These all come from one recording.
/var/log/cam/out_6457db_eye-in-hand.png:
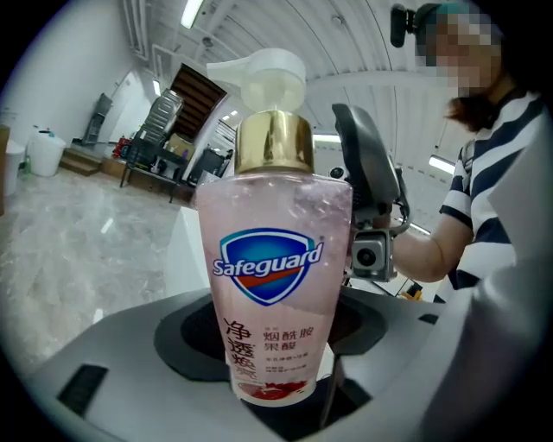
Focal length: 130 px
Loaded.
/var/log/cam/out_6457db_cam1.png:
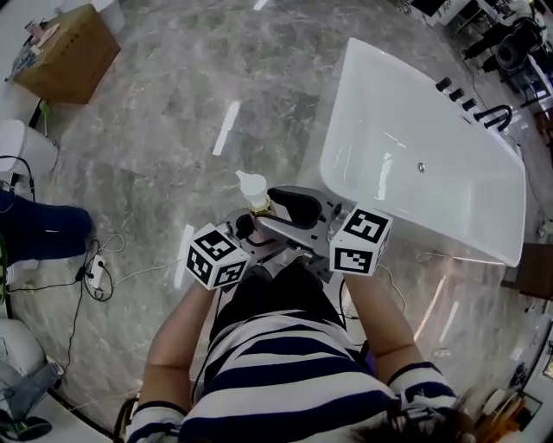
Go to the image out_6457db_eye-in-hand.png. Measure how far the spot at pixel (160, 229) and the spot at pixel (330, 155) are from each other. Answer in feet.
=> 12.8
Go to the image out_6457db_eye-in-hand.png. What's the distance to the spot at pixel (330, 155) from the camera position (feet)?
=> 10.3
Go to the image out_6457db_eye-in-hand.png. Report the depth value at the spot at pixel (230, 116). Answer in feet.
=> 9.3
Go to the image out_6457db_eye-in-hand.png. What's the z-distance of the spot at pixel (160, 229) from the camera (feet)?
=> 4.0
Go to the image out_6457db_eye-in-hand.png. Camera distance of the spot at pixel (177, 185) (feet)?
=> 7.5
